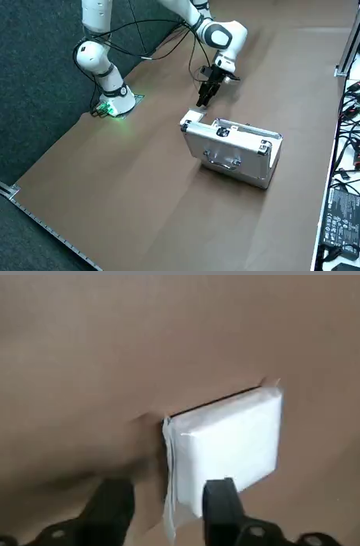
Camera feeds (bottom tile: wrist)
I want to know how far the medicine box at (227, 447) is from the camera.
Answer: I'd estimate 8 in.
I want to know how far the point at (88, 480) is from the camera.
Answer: I'd estimate 7 in.
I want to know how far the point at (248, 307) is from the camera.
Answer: I'd estimate 8 in.
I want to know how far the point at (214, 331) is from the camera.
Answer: I'd estimate 8 in.
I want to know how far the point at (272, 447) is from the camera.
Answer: I'd estimate 10 in.
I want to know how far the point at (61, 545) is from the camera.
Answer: I'd estimate 4 in.
